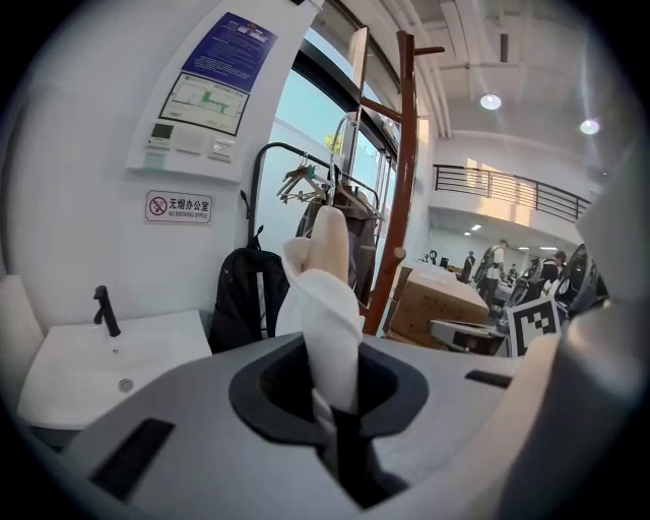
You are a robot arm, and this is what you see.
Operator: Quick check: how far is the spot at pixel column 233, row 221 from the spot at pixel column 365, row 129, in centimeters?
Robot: Looks like 182.7 centimeters.
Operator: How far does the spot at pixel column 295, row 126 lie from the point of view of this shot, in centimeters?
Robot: I'd estimate 93.8 centimeters.
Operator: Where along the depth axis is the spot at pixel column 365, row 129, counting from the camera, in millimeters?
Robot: It's roughly 1444 millimeters from the lens.
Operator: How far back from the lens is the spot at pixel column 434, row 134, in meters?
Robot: 3.289 meters, roughly.
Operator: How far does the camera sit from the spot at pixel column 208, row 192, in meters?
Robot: Maybe 0.470 meters.
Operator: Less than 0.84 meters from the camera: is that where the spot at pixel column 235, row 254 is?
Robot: yep
